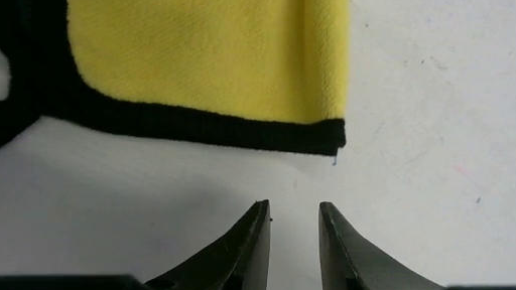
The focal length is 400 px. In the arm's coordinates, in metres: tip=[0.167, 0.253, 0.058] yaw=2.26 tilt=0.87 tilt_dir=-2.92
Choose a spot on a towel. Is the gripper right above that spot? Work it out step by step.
Towel: at (171, 27)
Going straight down, the gripper lands at: (245, 189)
Offset right in the image ~ -0.036 m
Offset up in the image ~ 0.069 m
Image right, in the arm's axes = (cos(yaw), sin(yaw)) = (cos(2.26), sin(2.26)) = (-0.636, 0.772)
Image up, in the arm's axes = (-sin(yaw), cos(yaw)) = (-0.772, -0.636)
Move = offset right * image right + offset up * image up = -0.036 * (-0.636, 0.772) + 0.069 * (-0.772, -0.636) = (-0.030, -0.072) m
New position = tip + move = (0.167, 0.253) + (-0.030, -0.072) = (0.137, 0.181) m
Length of the move = sqrt((-0.030)**2 + (-0.072)**2) = 0.078 m
Lined up (within 0.02 m)? 0.078 >= 0.02, so no
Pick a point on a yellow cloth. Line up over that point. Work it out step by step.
Yellow cloth: at (216, 14)
Going straight down, the gripper lands at: (245, 189)
Offset right in the image ~ -0.019 m
Offset up in the image ~ 0.076 m
Image right, in the arm's axes = (cos(yaw), sin(yaw)) = (cos(2.26), sin(2.26)) = (-0.636, 0.772)
Image up, in the arm's axes = (-sin(yaw), cos(yaw)) = (-0.772, -0.636)
Move = offset right * image right + offset up * image up = -0.019 * (-0.636, 0.772) + 0.076 * (-0.772, -0.636) = (-0.047, -0.063) m
New position = tip + move = (0.167, 0.253) + (-0.047, -0.063) = (0.120, 0.190) m
Length of the move = sqrt((-0.047)**2 + (-0.063)**2) = 0.079 m
Lined up before moving (within 0.02 m)? 0.079 >= 0.02, so no
